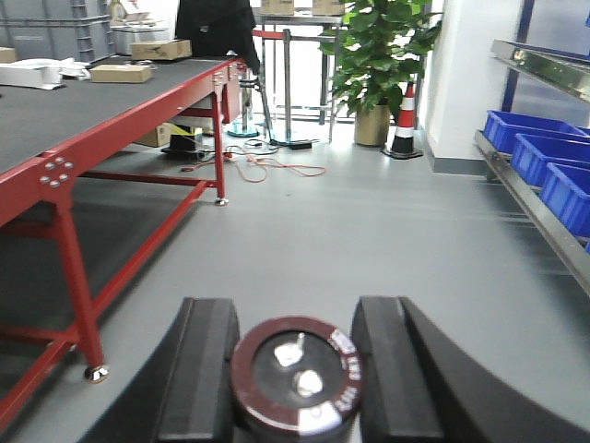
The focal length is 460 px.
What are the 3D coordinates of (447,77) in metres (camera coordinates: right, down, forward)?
(0.958, -0.819, 2.910)

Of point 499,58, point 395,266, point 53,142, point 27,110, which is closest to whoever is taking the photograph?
point 53,142

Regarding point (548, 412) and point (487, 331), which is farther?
point (487, 331)

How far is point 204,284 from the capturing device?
1929mm

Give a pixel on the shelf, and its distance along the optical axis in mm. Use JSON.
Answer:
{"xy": [540, 221], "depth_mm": 1822}

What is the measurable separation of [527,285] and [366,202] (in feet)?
3.272

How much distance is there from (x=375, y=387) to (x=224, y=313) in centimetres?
3.9

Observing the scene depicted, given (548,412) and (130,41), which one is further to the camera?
(130,41)

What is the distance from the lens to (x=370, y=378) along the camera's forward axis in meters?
0.092

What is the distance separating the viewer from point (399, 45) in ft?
11.046

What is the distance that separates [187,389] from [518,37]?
3.072 metres

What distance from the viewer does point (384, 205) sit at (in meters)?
2.633

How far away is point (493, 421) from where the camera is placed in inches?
2.70

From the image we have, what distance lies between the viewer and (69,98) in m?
1.745

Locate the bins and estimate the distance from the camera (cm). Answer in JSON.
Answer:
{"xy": [535, 138], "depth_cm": 225.1}

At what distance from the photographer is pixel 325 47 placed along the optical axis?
11.769 feet

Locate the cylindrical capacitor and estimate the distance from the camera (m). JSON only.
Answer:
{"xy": [297, 370], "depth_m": 0.093}

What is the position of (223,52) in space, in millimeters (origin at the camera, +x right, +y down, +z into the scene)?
(-439, -933, 2755)

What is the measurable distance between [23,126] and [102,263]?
2.754ft

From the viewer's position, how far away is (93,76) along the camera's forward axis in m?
2.052
